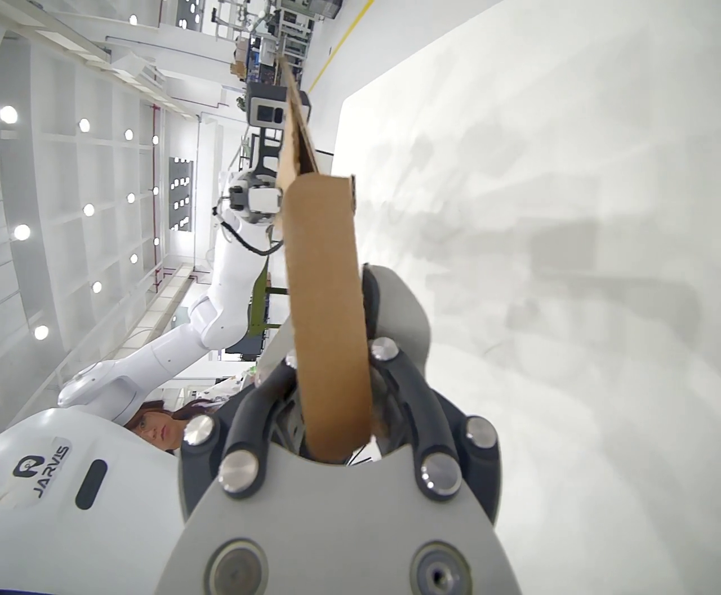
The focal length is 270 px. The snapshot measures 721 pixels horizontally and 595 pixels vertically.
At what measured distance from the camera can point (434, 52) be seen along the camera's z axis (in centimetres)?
32.5

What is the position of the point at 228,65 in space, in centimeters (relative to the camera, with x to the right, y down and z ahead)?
(-221.2, -367.8, 441.6)

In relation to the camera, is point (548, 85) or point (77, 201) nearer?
point (548, 85)

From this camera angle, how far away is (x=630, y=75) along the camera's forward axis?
0.454ft

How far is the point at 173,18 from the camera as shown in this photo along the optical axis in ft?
15.862

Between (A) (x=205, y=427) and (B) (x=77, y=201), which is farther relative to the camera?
(B) (x=77, y=201)

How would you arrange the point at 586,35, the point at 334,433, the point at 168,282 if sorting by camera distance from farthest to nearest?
1. the point at 168,282
2. the point at 586,35
3. the point at 334,433

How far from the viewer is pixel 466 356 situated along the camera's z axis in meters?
0.258

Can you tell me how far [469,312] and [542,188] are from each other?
0.121 m

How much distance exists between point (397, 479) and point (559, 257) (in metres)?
0.189

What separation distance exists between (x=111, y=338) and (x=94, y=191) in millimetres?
2721

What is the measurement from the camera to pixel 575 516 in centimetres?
15.4

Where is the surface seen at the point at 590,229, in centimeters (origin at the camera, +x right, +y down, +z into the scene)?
(14.7, -3.2, 16.2)

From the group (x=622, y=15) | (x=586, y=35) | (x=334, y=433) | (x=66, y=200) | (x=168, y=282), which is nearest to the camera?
(x=334, y=433)

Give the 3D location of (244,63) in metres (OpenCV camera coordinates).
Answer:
(-1.871, -3.582, 4.296)

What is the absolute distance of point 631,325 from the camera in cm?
13.9

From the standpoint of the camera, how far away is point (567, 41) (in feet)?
0.568

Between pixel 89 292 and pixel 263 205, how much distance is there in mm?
6283

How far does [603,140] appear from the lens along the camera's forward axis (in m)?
0.154

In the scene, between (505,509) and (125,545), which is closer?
(505,509)

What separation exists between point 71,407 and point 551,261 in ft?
2.445

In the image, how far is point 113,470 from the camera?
13.52 inches

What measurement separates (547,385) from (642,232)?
0.113 meters
